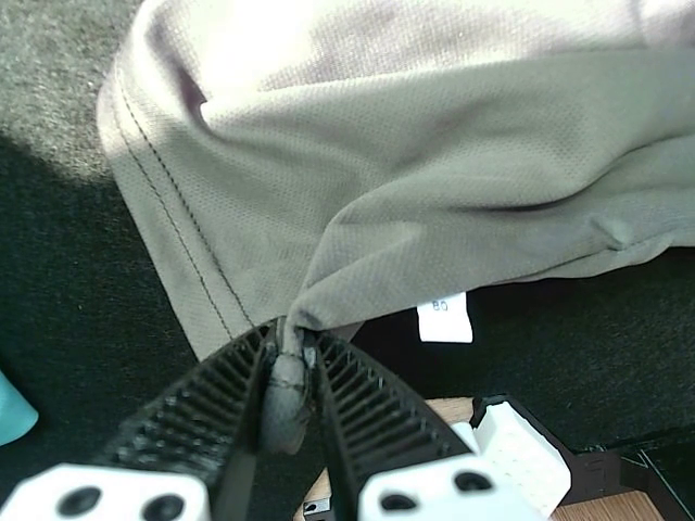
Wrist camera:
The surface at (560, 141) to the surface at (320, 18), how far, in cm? It comes to 7.7 cm.
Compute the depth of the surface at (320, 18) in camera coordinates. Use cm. Depth: 13.9 cm.
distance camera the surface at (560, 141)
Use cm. Roughly 14.4 cm from the viewpoint.
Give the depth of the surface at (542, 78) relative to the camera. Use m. It's 0.140 m away.
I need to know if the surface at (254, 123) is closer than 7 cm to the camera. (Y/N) N
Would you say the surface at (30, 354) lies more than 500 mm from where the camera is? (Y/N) N
